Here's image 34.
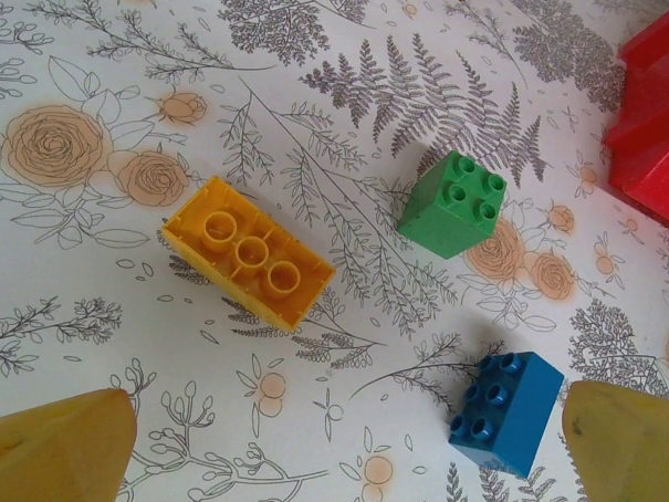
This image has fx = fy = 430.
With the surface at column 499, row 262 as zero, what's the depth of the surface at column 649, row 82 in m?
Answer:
0.052
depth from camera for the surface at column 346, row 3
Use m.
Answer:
0.257
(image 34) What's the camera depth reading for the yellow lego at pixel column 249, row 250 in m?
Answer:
0.177
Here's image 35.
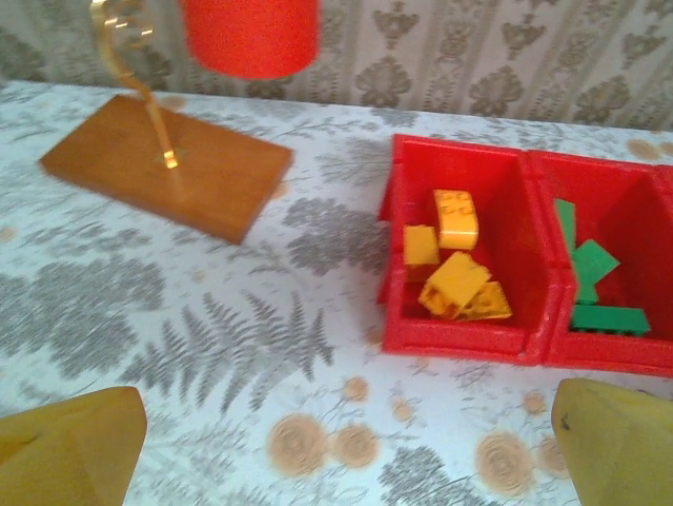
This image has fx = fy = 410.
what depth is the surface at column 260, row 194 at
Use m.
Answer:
0.385
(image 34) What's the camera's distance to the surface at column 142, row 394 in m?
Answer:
0.166
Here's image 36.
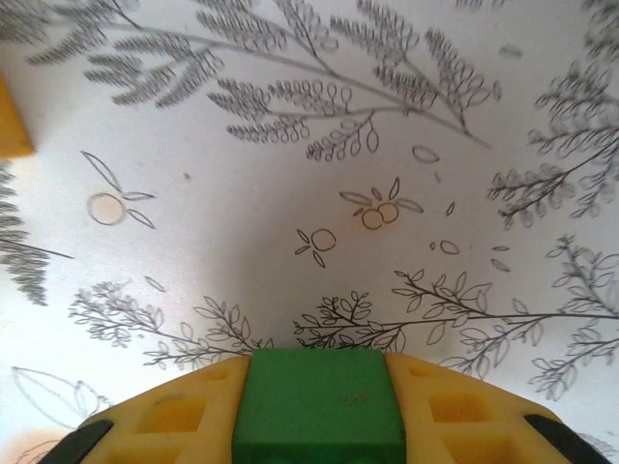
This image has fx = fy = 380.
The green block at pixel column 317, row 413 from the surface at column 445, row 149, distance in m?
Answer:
0.062
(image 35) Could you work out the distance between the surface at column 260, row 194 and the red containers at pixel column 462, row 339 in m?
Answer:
0.220
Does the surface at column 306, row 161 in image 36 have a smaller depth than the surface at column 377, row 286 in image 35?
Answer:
yes
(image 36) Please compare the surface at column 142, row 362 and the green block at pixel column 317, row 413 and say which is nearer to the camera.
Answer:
green block at pixel column 317, row 413
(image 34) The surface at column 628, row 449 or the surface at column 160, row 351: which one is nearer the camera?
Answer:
surface at column 628, row 449
